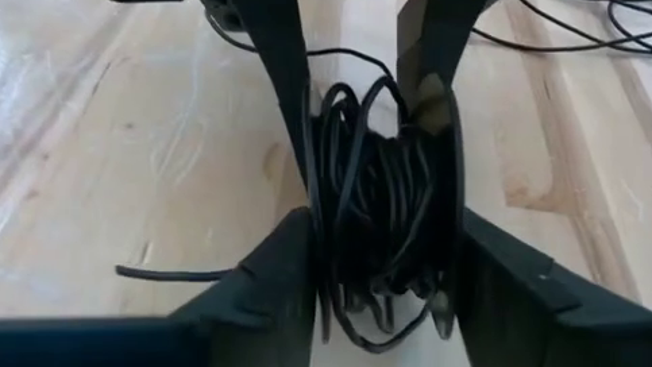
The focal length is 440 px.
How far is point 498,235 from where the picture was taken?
0.087m

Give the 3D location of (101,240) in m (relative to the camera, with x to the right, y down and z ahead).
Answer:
(-0.075, 0.019, 0.149)

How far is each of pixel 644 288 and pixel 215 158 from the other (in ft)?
0.542

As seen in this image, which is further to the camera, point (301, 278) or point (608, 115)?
point (608, 115)

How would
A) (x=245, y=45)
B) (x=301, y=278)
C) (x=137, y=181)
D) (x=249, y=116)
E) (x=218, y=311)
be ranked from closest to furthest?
1. (x=218, y=311)
2. (x=301, y=278)
3. (x=137, y=181)
4. (x=249, y=116)
5. (x=245, y=45)

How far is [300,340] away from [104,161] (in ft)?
0.388

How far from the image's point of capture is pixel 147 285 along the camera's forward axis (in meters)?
0.141

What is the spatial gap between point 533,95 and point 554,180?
0.051 m

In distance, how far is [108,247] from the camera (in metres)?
0.148

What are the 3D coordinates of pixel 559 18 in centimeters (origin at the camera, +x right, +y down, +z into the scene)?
(13.9, -9.8, 24.8)

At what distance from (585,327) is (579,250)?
12.2cm

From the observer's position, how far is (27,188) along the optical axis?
15.8cm

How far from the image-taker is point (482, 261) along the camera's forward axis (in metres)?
0.082

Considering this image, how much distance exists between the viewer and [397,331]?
139 mm

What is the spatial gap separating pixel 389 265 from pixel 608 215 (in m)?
0.123

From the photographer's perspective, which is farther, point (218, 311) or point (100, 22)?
point (100, 22)

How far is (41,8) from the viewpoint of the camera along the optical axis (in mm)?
215

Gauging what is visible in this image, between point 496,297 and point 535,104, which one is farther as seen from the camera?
point 535,104

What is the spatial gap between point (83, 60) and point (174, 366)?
0.202 meters

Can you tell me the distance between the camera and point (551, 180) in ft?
0.585

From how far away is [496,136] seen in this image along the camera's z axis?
0.623ft

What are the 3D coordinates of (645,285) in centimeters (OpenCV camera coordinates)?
(11.5, 3.7, 15.4)

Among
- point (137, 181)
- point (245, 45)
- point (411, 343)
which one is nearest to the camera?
point (411, 343)
